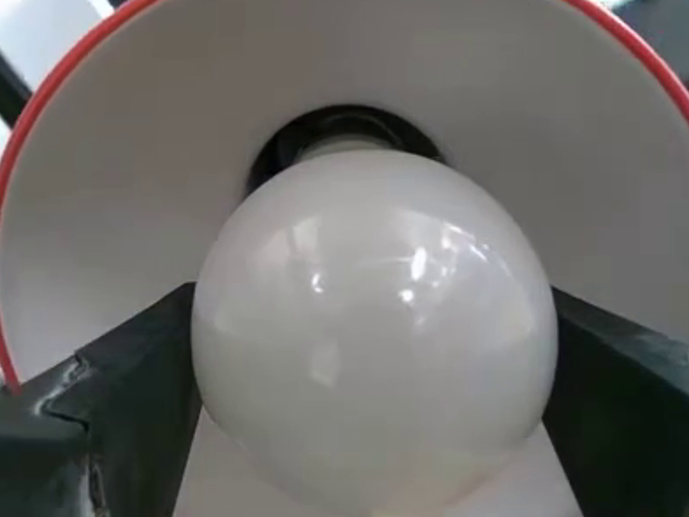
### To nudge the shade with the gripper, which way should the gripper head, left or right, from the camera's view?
left

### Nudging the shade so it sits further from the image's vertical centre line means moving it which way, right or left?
left

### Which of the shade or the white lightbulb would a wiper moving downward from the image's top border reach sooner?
the shade

